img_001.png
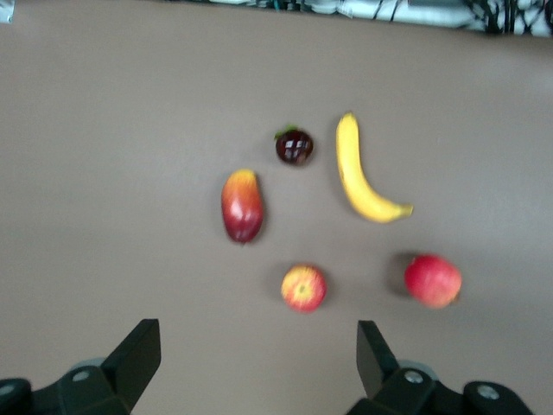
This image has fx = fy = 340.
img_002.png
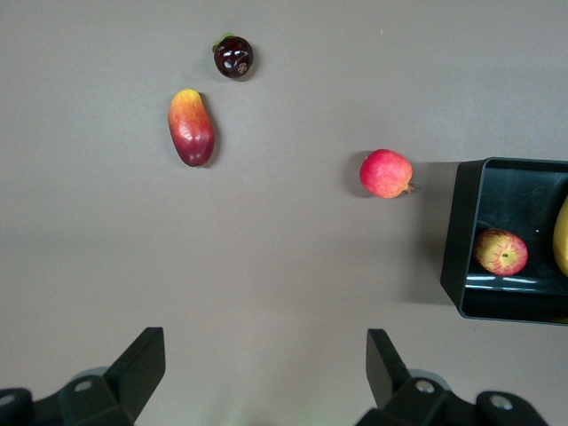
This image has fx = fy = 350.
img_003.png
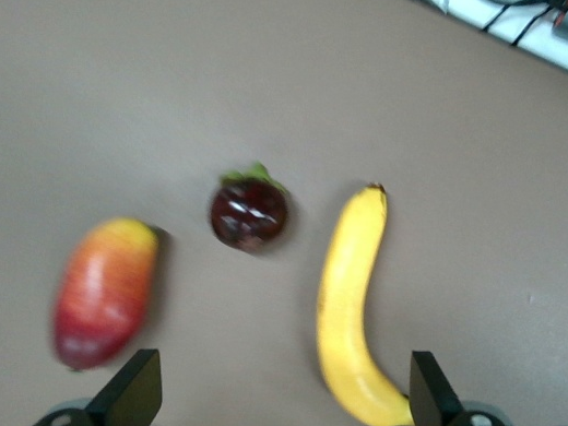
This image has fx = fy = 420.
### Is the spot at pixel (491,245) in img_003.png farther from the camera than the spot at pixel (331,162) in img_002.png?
No.

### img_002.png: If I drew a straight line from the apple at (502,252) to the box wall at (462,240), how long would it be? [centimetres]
6.4 cm.

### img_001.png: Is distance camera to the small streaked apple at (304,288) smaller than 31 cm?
No.

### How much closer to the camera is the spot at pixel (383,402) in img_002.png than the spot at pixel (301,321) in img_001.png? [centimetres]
45.7 cm.

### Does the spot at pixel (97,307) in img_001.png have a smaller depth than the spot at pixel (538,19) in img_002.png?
No.

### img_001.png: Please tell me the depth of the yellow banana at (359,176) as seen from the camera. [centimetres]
52.6 cm.

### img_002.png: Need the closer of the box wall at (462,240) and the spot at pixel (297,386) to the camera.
The box wall at (462,240).

